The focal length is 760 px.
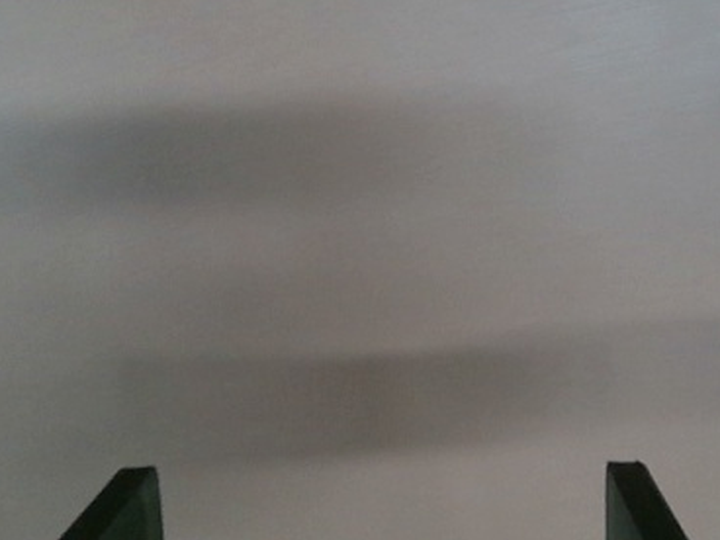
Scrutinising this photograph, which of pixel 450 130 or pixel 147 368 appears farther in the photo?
pixel 147 368

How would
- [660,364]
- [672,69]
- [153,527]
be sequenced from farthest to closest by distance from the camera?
[660,364], [672,69], [153,527]

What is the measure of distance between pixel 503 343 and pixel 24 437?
0.533ft

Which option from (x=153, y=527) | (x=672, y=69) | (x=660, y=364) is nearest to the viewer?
(x=153, y=527)

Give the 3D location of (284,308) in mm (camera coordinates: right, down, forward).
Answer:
(-24, 12, 249)

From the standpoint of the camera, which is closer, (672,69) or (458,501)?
(672,69)

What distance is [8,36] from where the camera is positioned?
9.37 inches

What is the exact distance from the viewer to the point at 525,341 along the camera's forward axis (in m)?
0.244

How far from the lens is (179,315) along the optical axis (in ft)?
0.831

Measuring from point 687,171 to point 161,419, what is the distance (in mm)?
188

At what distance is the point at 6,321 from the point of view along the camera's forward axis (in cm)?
26.0

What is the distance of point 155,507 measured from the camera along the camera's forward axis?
0.513 ft

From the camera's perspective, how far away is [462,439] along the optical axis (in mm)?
254

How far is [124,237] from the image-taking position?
249 millimetres

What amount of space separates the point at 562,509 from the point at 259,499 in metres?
0.102

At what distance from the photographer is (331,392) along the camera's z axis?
25.4 cm

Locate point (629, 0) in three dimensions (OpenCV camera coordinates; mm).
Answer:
(81, -81, 216)

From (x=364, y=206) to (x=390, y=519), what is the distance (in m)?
0.107

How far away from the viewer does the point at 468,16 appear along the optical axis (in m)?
0.222

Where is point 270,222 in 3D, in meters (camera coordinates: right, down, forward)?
(-0.028, -0.016, 0.243)

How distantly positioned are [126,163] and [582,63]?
0.477 feet

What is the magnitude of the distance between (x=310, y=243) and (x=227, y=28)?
2.80 inches
